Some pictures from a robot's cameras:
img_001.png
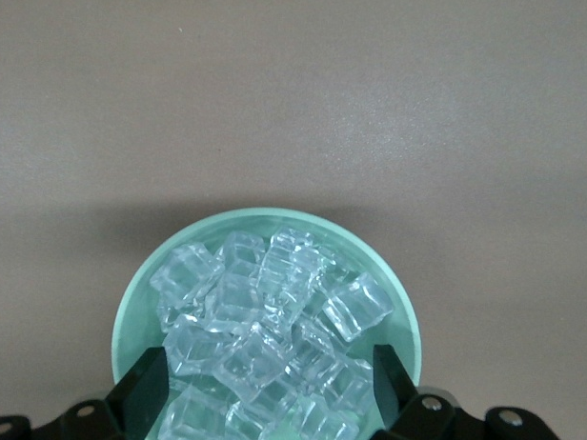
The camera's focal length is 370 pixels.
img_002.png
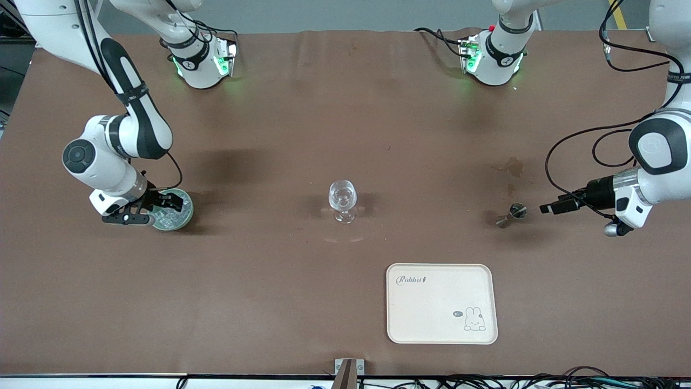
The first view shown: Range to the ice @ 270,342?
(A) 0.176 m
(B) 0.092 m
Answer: (A) 0.176 m
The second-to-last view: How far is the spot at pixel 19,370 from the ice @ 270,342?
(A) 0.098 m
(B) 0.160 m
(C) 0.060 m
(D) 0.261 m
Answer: (B) 0.160 m
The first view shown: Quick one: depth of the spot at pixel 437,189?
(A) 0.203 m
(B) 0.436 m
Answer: (A) 0.203 m
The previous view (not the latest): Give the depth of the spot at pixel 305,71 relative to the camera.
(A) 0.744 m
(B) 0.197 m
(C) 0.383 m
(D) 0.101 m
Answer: (B) 0.197 m
